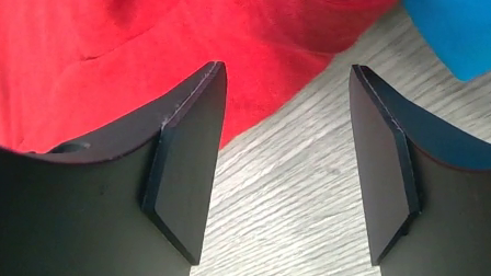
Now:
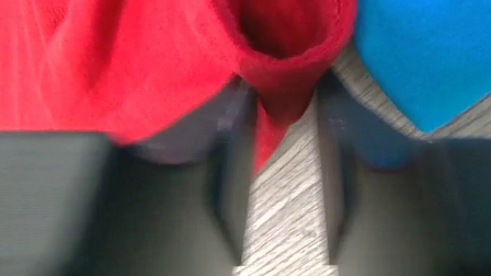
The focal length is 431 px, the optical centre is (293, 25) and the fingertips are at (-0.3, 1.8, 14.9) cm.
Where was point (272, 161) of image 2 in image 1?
[299, 103]
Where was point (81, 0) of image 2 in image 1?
out of view
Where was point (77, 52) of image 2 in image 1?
out of view
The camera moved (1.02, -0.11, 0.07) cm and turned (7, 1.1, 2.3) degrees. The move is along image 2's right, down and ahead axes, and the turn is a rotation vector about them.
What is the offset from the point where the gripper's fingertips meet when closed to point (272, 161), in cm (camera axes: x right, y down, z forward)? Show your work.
Same point in image 1: (299, 103)
Lens distortion: small
With the camera's turn undone = (299, 103) rotated by (-7, -1.1, -2.3) degrees = (295, 159)
Parallax in x = 295 - 272 = 23 px
Pixels from centre = 295 - 293 = 2 px
Depth = (focal length * move right - pixels from centre * move ahead) / parallax = (431 * 1.02 - 2 * 0.07) / 23 = (439.62 - 0.14) / 23 = 439.48 / 23 = 19.1 cm
Right of the camera = (x - centre x) * depth / focal length = (272 - 293) * 19.1 / 431 = -0.9 cm
Down from the camera = (y - centre y) * depth / focal length = (161 - 25) * 19.1 / 431 = 6.0 cm
From the fingertips = (right, down, depth) - fingertips = (-0.9, 6.0, 19.1) - (-0.3, 1.8, 14.9) = (-0.6, 4.2, 4.2) cm
Between the fingers? no
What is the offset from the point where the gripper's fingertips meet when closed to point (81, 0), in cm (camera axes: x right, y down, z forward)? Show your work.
Same point in image 1: out of view, so can't triangulate
Depth by eye ≈ 21.8 cm
Right of the camera = (x - centre x) * depth / focal length = (81 - 293) * 21.8 / 431 = -10.7 cm
Down from the camera = (y - centre y) * depth / focal length = (0 - 25) * 21.8 / 431 = -1.3 cm
From the fingertips = (right, down, depth) - fingertips = (-10.7, -1.3, 21.8) - (-0.3, 1.8, 14.9) = (-10.4, -3.1, 6.9) cm
Between the fingers? no
